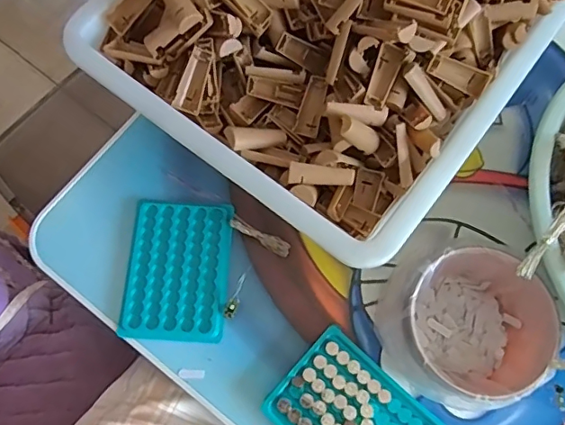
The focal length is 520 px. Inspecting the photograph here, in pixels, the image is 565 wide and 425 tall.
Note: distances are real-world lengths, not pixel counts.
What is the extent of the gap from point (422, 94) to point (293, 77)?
10.4 centimetres

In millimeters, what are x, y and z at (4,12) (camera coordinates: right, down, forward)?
(-612, -441, 1153)

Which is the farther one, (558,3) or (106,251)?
(106,251)

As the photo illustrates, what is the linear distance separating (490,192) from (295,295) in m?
0.220

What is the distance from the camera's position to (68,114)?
1.131 m

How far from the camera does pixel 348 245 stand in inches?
15.35

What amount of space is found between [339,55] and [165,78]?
0.465ft

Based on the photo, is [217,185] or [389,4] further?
[217,185]

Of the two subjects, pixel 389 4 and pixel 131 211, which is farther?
pixel 131 211

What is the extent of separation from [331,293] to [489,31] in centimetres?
25.9

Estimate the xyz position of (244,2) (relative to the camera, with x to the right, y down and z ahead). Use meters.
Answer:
(-0.030, -0.164, 0.409)

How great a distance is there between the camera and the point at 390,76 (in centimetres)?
40.6

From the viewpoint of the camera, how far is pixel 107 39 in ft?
1.435

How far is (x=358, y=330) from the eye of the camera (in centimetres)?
47.6

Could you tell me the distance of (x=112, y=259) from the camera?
49.4 cm

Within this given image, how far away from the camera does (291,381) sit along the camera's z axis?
17.71 inches

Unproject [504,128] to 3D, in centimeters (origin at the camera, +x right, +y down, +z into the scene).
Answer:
(22.6, -8.6, 53.3)

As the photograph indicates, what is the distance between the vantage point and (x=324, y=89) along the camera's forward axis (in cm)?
42.7

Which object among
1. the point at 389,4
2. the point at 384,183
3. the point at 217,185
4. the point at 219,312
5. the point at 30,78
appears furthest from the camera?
the point at 30,78

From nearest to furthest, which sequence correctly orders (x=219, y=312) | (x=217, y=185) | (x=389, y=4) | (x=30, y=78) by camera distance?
(x=389, y=4) < (x=219, y=312) < (x=217, y=185) < (x=30, y=78)

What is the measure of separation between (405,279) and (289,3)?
0.238m

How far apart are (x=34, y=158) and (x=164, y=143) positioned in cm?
73.6

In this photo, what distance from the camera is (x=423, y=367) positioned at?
0.392m
